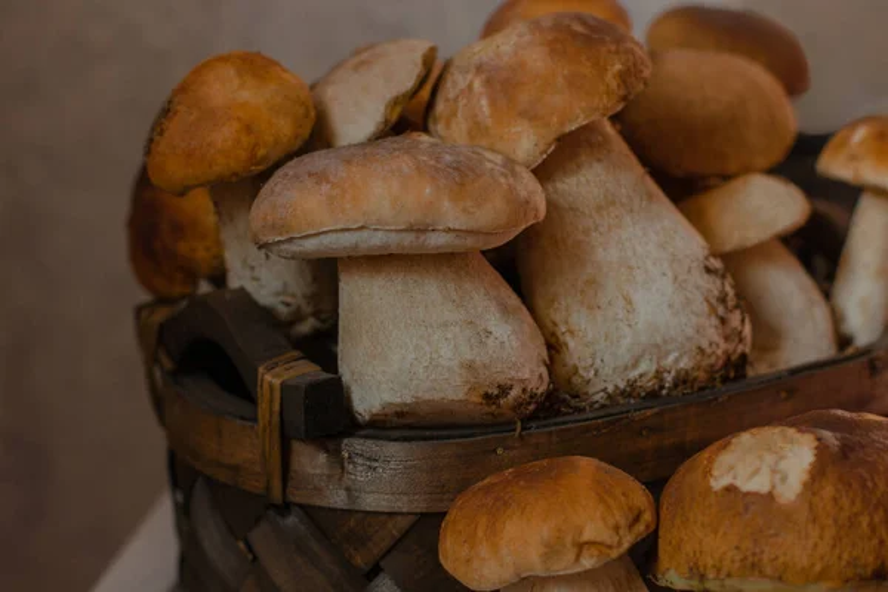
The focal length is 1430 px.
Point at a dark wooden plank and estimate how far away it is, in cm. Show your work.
Location: (253, 354)
Edge pixels: (187, 305), (347, 425)
Apparent size = sqrt((347 - 187)^2 + (425 - 305)^2) = 200 px
Real size ≈ 7.3 cm
Distance = focal length * real size / apparent size = 1430 * 7.3 / 200 = 52.2 cm
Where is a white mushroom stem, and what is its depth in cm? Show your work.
Location: (435, 342)
Edge pixels: (339, 307), (548, 382)
Apparent size = sqrt((548 - 339)^2 + (382 - 307)^2) = 222 px
Real size ≈ 7.6 cm
Distance = focal length * real size / apparent size = 1430 * 7.6 / 222 = 49.0 cm
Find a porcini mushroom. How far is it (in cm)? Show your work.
Location: (418, 276)
Edge pixels: (347, 148), (498, 421)
Apparent size = sqrt((498 - 347)^2 + (421 - 148)^2) = 312 px
Real size ≈ 10.6 cm
Distance = focal length * real size / apparent size = 1430 * 10.6 / 312 = 48.6 cm
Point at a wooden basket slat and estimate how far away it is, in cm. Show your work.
Location: (361, 532)
Edge pixels: (305, 512), (400, 537)
Apparent size = sqrt((400 - 305)^2 + (537 - 512)^2) = 98 px
Real size ≈ 3.3 cm
Distance = focal length * real size / apparent size = 1430 * 3.3 / 98 = 48.2 cm
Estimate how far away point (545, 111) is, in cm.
49.4
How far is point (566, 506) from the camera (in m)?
0.418
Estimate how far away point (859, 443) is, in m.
0.413
